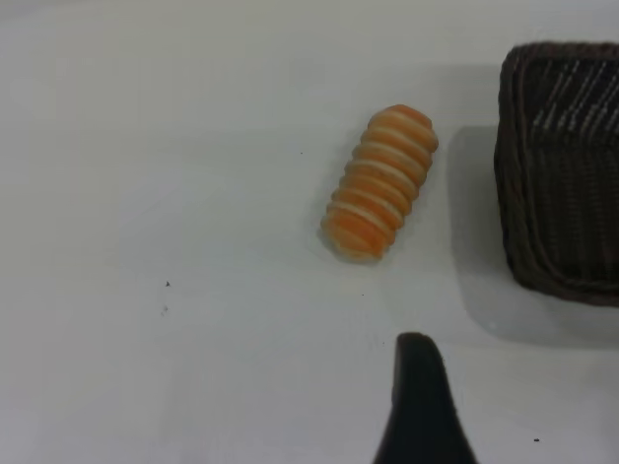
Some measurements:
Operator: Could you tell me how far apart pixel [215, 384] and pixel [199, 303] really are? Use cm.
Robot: Approx. 6.4 cm
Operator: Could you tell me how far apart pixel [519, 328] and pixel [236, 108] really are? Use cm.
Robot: Approx. 30.8 cm
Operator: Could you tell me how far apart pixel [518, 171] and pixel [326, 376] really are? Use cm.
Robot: Approx. 20.4 cm
